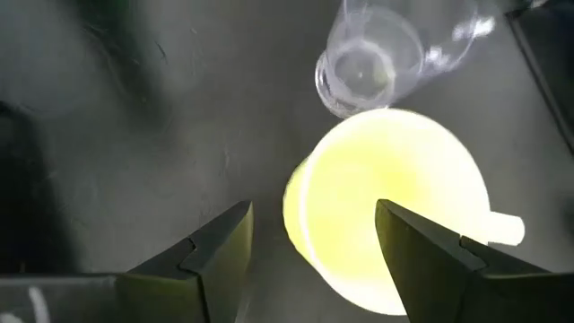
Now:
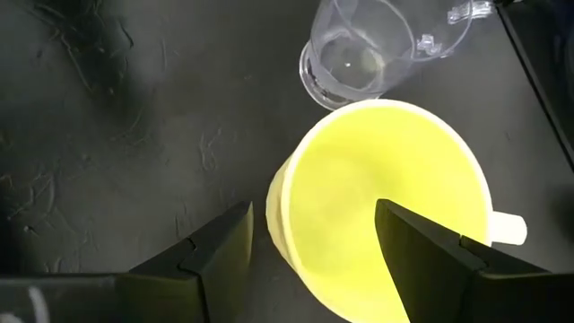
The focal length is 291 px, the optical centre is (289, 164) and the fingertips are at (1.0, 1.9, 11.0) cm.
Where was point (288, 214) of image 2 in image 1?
[305, 211]
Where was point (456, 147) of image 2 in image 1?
[459, 153]
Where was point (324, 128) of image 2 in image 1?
[336, 136]
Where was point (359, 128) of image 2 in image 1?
[368, 137]
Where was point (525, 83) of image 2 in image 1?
[534, 91]
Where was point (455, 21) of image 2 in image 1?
[459, 38]
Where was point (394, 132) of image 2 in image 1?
[400, 141]
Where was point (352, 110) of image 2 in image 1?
[362, 120]
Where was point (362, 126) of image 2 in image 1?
[371, 136]
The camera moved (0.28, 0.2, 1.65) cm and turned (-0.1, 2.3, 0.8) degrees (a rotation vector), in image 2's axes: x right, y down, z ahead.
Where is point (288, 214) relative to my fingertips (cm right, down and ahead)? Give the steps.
Match in image 1: (305, 211)
Lens distortion: small
Without the rotation = (305, 211) rotated by (0.1, -2.3, -0.8) degrees = (294, 210)
Parallax in x = 294 - 288 = 6 px, too small to triangulate
Depth ≈ 10.2 cm
Right of the camera = (x - centre x) * depth / focal length = (288 - 289) * 10.2 / 291 = 0.0 cm
Down from the camera = (y - centre y) * depth / focal length = (214 - 164) * 10.2 / 291 = 1.8 cm
Offset = (right, down, depth) - fingertips = (0.0, 1.8, 10.2) - (1.0, 1.9, 11.0) = (-1.0, -0.1, -0.8) cm
Is that point where the fingertips would close? yes
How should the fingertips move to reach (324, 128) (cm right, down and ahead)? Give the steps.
Match in image 1: (336, 136)
Lens distortion: small
Without the rotation = (336, 136) rotated by (0.1, -2.3, -0.8) degrees = (324, 135)
Parallax in y = 135 - 128 = 7 px, too small to triangulate
Depth ≈ 12.0 cm
Right of the camera = (x - centre x) * depth / focal length = (324 - 289) * 12.0 / 291 = 1.4 cm
Down from the camera = (y - centre y) * depth / focal length = (128 - 164) * 12.0 / 291 = -1.5 cm
Offset = (right, down, depth) - fingertips = (1.4, -1.5, 12.0) - (1.0, 1.9, 11.0) = (0.4, -3.4, 1.0) cm
Is that point where the fingertips would close? no
